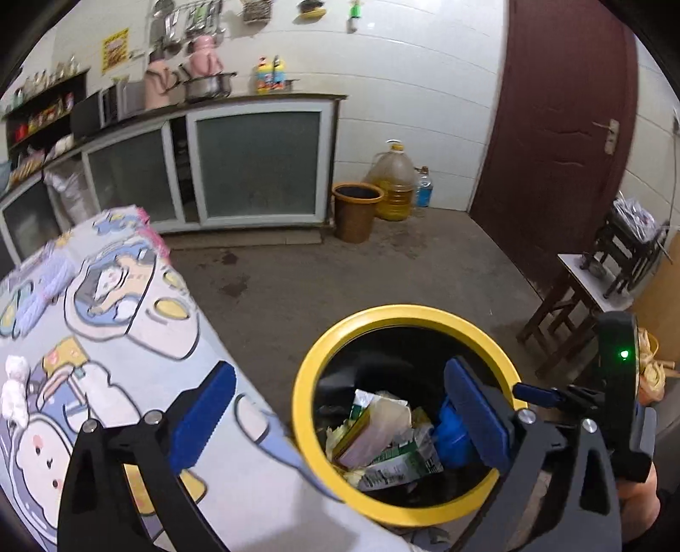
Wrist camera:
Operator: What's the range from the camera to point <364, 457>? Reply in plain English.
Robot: That's 31.3 cm.
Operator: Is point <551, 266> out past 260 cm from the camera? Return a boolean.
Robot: false
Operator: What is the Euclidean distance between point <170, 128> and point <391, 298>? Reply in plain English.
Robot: Around 124.3 cm.
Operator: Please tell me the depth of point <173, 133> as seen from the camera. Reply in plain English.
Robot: Its depth is about 82.7 cm.
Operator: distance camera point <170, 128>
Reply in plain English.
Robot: Depth: 79.5 cm.
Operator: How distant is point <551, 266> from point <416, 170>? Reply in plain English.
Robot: Around 105.0 cm, point to point.
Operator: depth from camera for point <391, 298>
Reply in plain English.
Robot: 107.9 cm from the camera.
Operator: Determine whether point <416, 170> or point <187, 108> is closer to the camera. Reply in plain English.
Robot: Point <187, 108> is closest.
